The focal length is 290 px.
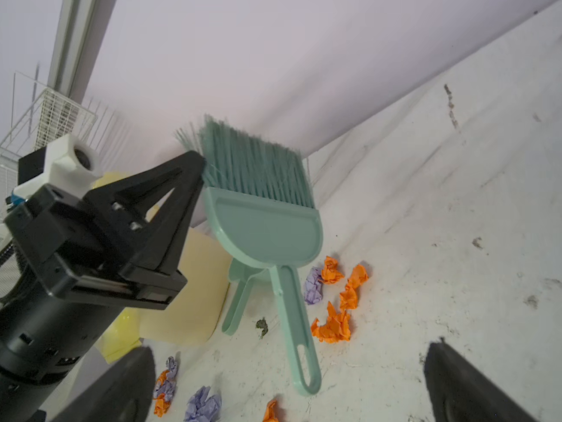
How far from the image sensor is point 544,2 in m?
0.30

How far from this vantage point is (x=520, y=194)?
24.3 cm

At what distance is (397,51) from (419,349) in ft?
1.11

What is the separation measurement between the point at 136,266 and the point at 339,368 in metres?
0.24

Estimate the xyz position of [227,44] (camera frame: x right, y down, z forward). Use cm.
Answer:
(-7.7, -22.4, 40.7)

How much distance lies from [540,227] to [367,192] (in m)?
0.18

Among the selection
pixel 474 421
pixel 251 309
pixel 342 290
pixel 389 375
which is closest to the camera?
pixel 474 421

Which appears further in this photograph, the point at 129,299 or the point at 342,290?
the point at 342,290

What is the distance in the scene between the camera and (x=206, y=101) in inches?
19.74

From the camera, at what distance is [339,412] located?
0.29 meters

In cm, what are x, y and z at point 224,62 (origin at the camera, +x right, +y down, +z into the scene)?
(-8.7, -21.3, 43.3)

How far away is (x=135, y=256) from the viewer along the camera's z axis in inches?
6.79

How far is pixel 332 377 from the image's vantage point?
0.32 m

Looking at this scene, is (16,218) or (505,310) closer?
(16,218)

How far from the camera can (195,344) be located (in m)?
0.54

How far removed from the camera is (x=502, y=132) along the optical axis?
0.27m

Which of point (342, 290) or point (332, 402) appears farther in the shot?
point (342, 290)

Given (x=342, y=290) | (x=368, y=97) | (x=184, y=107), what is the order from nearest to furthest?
(x=342, y=290)
(x=368, y=97)
(x=184, y=107)

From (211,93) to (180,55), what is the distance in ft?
0.24

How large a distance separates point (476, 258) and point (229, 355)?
38.0cm

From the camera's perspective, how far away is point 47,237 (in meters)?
0.15

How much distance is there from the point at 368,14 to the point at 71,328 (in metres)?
0.41

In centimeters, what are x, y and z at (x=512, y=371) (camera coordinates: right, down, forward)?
(16.3, 10.5, 20.7)
